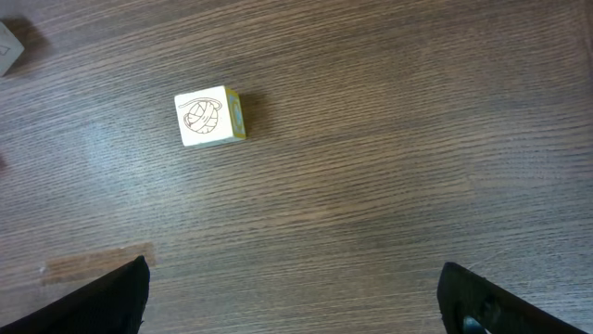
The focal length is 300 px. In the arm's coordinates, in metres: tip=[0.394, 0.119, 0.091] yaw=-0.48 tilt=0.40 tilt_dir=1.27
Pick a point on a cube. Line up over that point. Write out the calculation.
Cube: pixel (208, 107)
Where the gripper would land: (306, 215)
Gap right in the image ≈ -0.054 m
Gap up in the image ≈ 0.065 m
Image right, in the arm's axes = (cos(yaw), sin(yaw)) = (cos(-0.48), sin(-0.48)) = (0.887, -0.462)
Image up, in the arm's axes = (-sin(yaw), cos(yaw)) = (0.462, 0.887)
Move = gap right * image right + gap up * image up = -0.054 * (0.887, -0.462) + 0.065 * (0.462, 0.887) = (-0.018, 0.083) m
Target = tip + move = (0.394, 0.119) + (-0.018, 0.083) = (0.376, 0.202) m
Length of the move = sqrt((-0.018)^2 + 0.083^2) = 0.085 m
Lined up before the move (within 0.02 m)? 0.085 >= 0.02, so no
